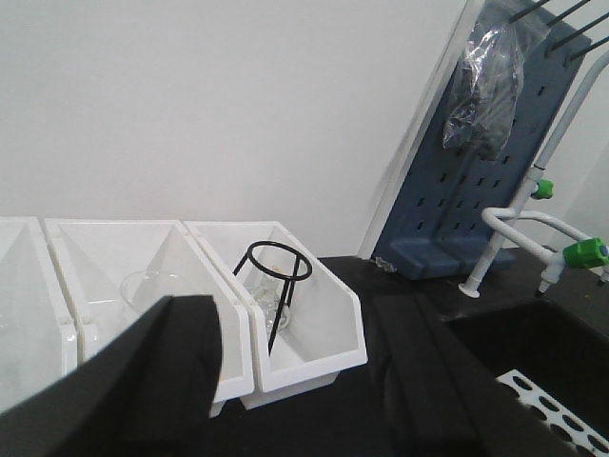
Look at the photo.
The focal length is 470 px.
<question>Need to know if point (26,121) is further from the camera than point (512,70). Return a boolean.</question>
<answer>False</answer>
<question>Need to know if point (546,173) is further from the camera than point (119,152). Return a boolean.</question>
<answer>True</answer>
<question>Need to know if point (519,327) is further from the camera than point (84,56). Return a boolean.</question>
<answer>True</answer>
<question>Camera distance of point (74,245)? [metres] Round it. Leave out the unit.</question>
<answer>0.52</answer>
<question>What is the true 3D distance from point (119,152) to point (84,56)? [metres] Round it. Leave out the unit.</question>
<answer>0.12</answer>
